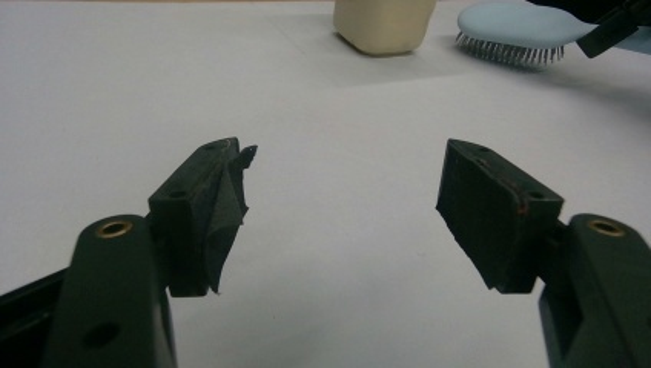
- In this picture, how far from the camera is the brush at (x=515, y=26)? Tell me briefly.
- Looks like 35.4 cm.
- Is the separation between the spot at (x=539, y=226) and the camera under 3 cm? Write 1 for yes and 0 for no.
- 0
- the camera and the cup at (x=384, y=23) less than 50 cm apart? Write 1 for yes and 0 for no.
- 1
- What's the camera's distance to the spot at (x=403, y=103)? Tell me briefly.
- The camera is 27.8 cm from the spot at (x=403, y=103).
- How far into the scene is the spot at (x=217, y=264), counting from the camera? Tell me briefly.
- It's 8.7 cm away.
